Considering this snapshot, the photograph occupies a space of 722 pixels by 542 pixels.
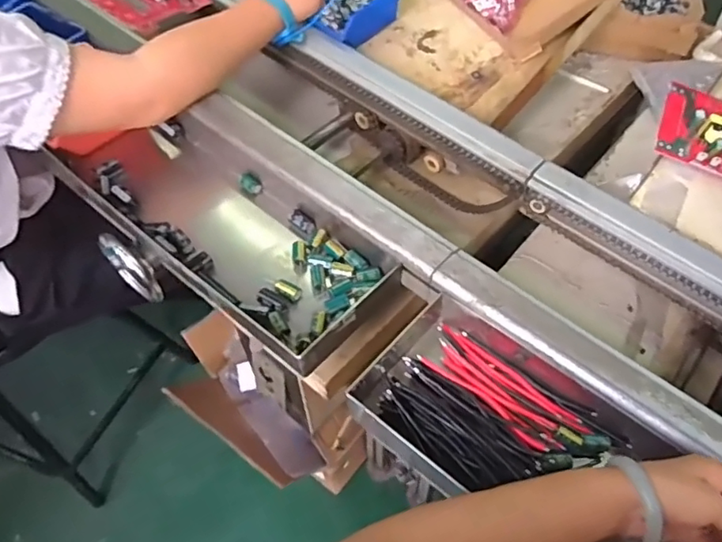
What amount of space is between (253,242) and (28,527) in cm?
72.2

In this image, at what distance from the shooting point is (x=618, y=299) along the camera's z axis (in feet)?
2.237

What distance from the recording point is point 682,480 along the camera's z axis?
1.329 feet

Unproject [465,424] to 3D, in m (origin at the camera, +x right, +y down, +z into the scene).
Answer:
(0.100, 0.145, 0.514)

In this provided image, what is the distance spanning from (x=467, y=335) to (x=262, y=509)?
0.763 m

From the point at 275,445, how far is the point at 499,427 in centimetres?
52.6

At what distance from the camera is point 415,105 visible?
73.0 centimetres

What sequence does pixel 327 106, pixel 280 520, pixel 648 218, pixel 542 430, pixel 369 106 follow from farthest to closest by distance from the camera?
pixel 280 520
pixel 327 106
pixel 369 106
pixel 648 218
pixel 542 430

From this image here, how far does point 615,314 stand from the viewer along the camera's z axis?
2.200 ft

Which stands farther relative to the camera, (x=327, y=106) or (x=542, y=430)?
(x=327, y=106)

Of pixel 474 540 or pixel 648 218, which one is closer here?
pixel 474 540

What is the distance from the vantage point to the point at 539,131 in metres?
0.860

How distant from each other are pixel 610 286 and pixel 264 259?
61.4 centimetres

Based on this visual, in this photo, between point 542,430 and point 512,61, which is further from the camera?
point 512,61

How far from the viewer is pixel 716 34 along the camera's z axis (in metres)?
0.997

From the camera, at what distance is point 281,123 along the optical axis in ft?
2.900

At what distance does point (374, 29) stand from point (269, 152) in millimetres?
290

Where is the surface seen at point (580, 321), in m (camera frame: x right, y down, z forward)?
(0.277, 0.063, 0.671)

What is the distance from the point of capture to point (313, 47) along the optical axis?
796mm

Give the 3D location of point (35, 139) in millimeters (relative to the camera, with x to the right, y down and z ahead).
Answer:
(-330, -134, 636)

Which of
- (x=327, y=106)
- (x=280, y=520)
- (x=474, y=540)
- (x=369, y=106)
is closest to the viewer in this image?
(x=474, y=540)

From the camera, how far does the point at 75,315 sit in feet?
2.921

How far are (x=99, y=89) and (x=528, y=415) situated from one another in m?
0.589
